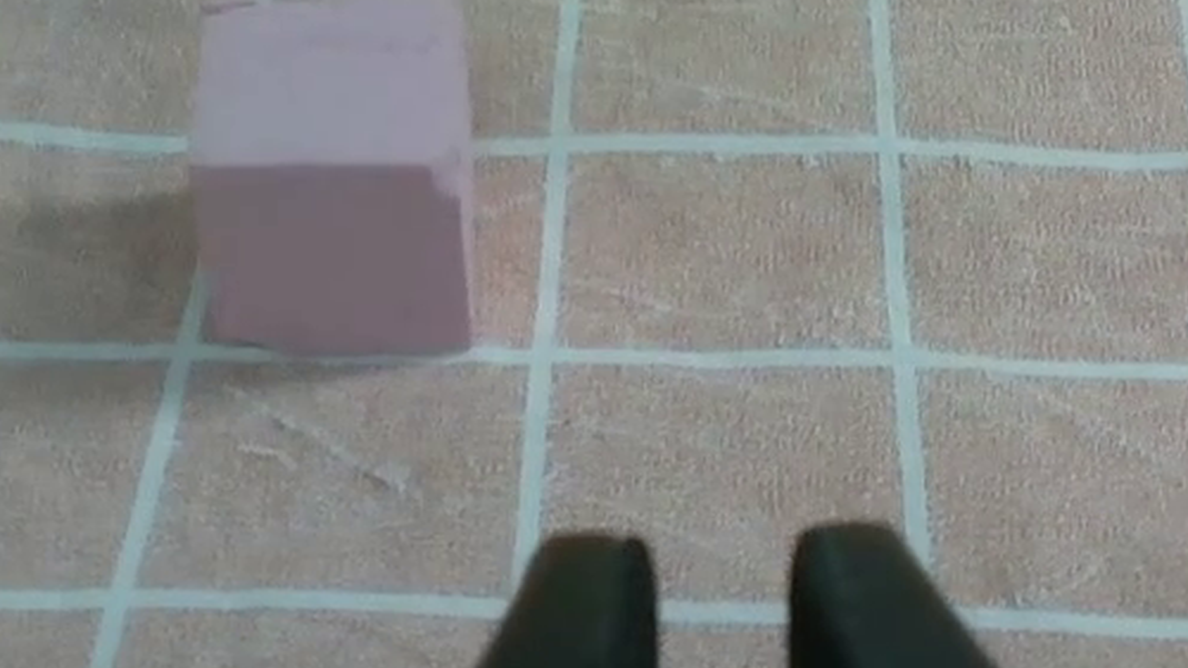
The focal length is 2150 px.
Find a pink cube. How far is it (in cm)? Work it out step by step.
Pixel: (333, 139)
Edge pixels: (191, 174), (471, 174)
Span in pixels = 471 − 191 = 280 px
Actual span ≈ 3.4 cm
Distance = focal length × actual span / span in pixels = 2150 × 3.4 / 280 = 26.1 cm
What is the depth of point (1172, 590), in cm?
25.7
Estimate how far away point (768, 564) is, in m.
0.260
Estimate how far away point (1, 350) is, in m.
0.288
